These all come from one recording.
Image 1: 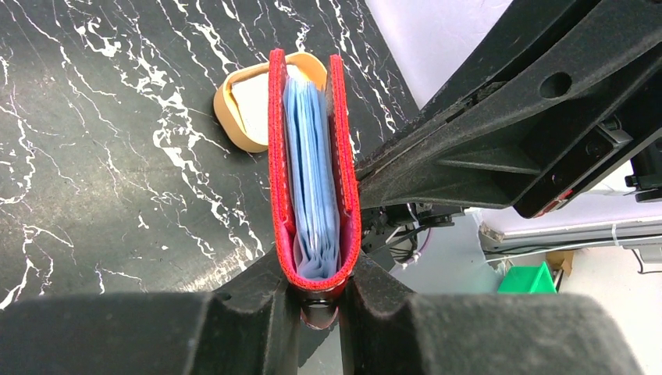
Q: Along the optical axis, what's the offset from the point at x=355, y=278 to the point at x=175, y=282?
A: 0.276 m
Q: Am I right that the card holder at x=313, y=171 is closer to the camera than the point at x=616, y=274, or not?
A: yes
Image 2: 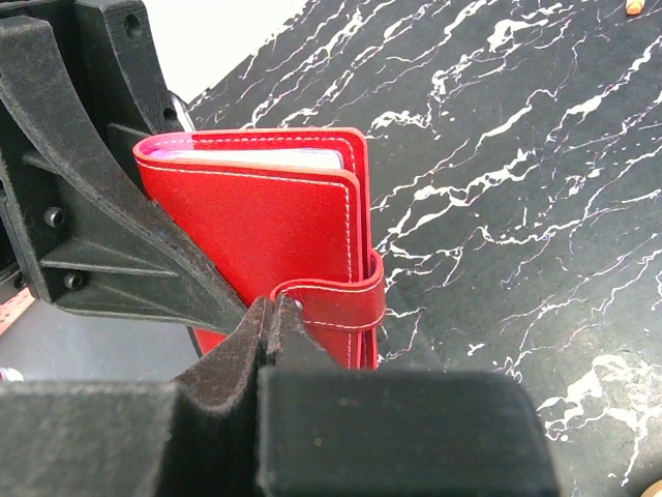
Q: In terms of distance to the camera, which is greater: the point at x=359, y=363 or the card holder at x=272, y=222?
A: the point at x=359, y=363
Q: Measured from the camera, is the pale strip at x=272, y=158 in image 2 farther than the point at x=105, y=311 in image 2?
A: no
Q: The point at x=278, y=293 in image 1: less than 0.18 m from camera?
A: yes
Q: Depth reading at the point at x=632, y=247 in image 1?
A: 0.613 m
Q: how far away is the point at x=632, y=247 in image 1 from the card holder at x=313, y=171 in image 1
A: 0.782 m
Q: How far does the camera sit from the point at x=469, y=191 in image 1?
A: 0.153 m
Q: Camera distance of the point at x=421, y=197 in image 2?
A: 0.466 m
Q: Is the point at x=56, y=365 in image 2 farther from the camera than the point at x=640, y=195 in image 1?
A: yes
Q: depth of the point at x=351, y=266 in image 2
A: 0.138 m
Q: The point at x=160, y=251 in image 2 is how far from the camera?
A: 0.144 m
